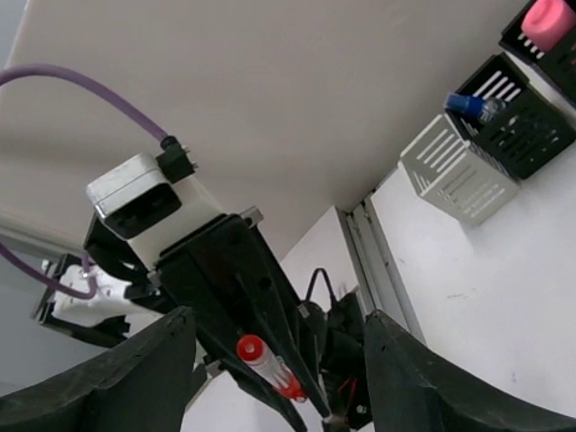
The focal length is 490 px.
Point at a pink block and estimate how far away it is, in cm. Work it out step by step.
Location: (550, 16)
Edges: (531, 4), (564, 36)
Size in the image = √((564 − 531)² + (36 − 4)²) = 46 px
Real size ≈ 4.6 cm
Distance from the camera = focal length × real size ÷ size in the image = 490 × 4.6 ÷ 46 = 49.0 cm
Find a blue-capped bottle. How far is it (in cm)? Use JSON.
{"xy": [469, 106], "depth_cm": 54.6}
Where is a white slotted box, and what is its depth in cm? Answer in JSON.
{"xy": [459, 171], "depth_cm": 53.9}
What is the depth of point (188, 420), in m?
1.07
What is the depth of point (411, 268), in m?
0.68
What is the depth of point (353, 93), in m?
0.73
